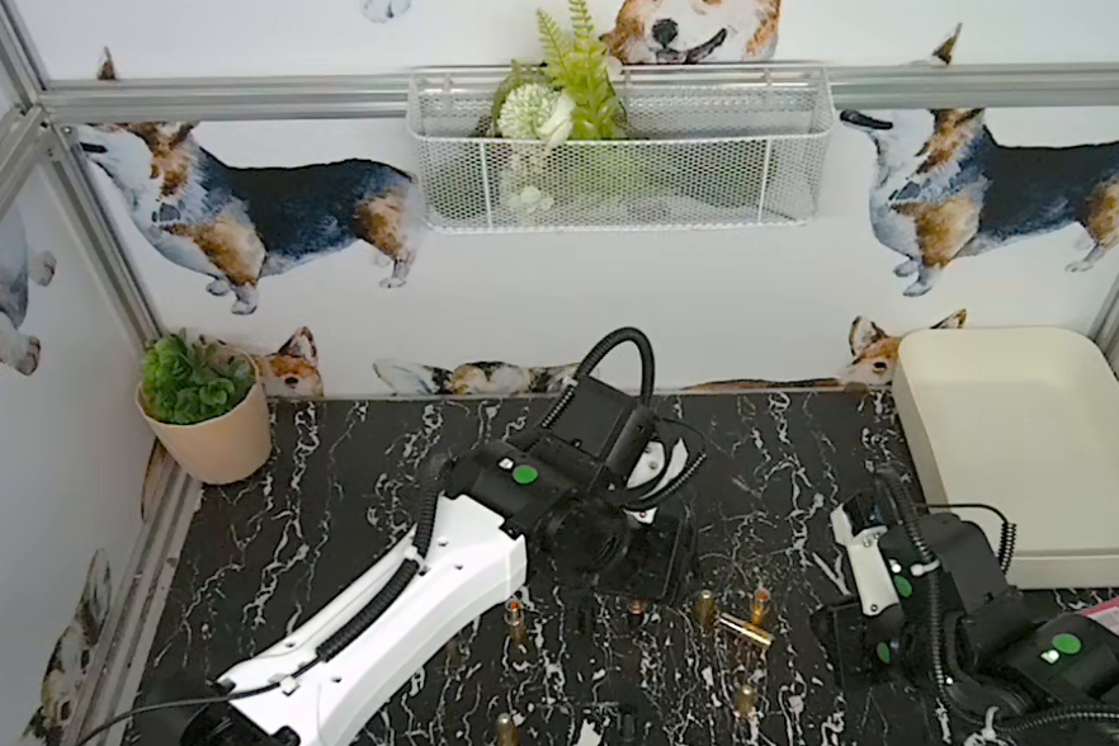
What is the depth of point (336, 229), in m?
1.082
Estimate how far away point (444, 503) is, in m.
0.567
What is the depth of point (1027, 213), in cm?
109.3
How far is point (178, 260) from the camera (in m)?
1.104
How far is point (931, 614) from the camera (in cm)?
60.3
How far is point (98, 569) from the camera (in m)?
1.061
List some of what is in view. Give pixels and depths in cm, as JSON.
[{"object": "white wire basket", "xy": [525, 145], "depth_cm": 85.9}, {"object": "potted green plant", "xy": [206, 399], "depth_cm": 105.1}, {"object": "fern and white flower", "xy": [558, 109], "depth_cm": 82.9}]
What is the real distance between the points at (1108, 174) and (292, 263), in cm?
93.1
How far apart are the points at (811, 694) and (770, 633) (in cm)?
7.5
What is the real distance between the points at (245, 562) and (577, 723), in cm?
43.2
